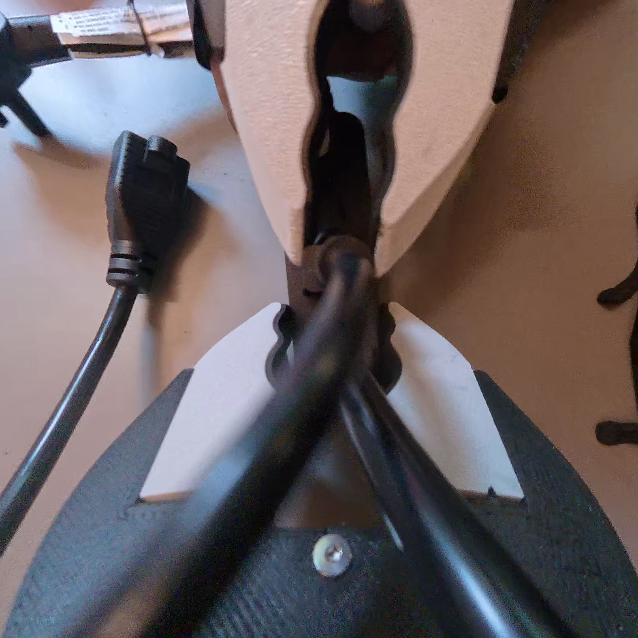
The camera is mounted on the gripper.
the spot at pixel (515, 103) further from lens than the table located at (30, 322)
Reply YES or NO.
YES
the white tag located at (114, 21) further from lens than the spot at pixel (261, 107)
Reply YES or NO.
YES
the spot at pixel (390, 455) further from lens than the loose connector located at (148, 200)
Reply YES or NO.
NO
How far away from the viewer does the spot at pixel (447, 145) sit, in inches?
approx. 3.5 inches
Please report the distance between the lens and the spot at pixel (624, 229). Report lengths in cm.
approx. 18.5 centimetres
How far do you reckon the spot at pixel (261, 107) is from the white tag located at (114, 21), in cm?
approx. 10.6 centimetres
